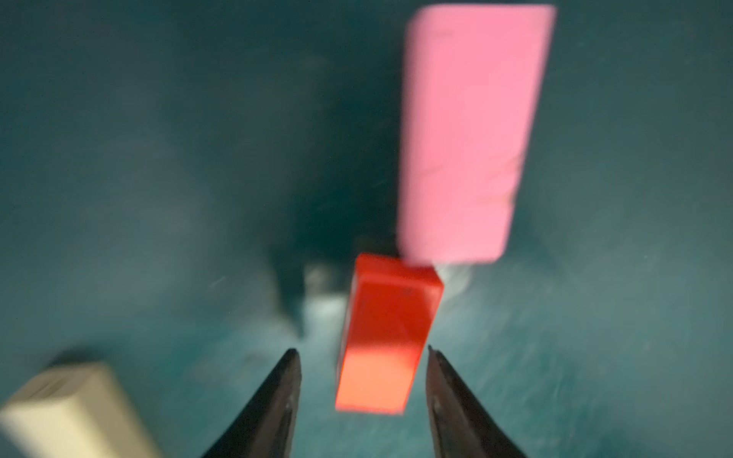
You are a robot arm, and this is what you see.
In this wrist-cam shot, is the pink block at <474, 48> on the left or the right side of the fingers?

right

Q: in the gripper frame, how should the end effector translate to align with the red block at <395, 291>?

right: 0.009 meters and up: 0.038 meters

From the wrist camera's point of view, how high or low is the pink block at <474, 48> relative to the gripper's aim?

up: 0.095 meters

